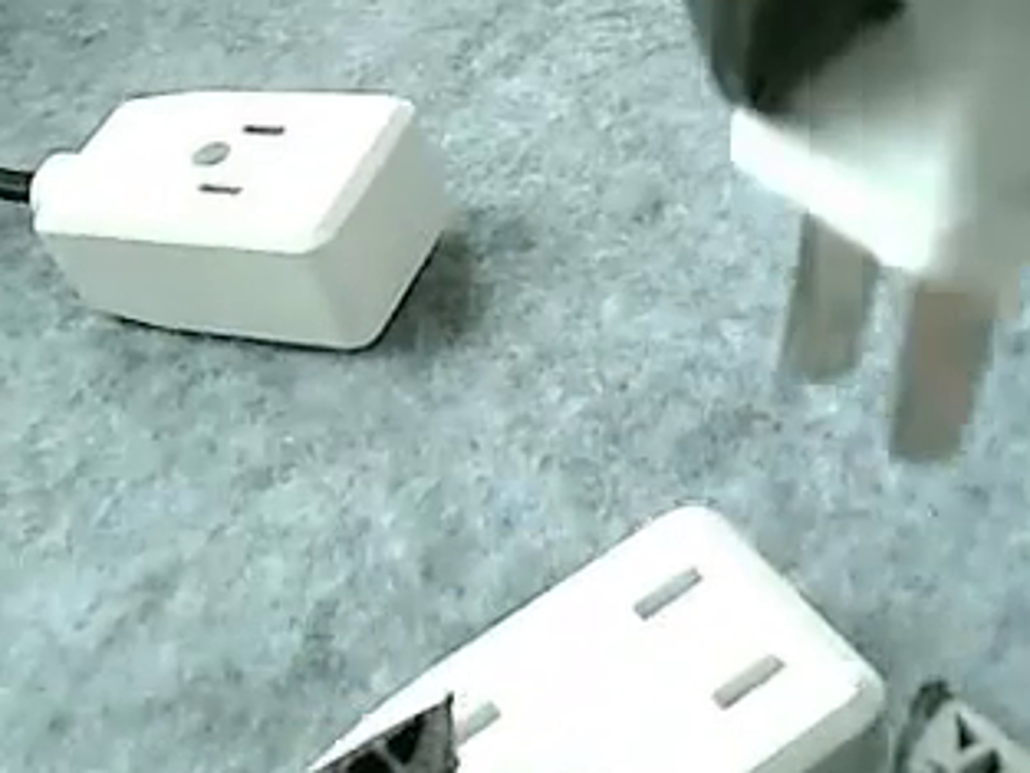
(1) A bar sliding in from the left side of the image would reach which one last, the corded socket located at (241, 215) or the white socket block located at (666, 725)?
Solution: The white socket block.
(2) Suppose I flip the picture like a mirror. Where does the white socket block located at (666, 725) land relative to the corded socket: left or right?
Solution: Left.
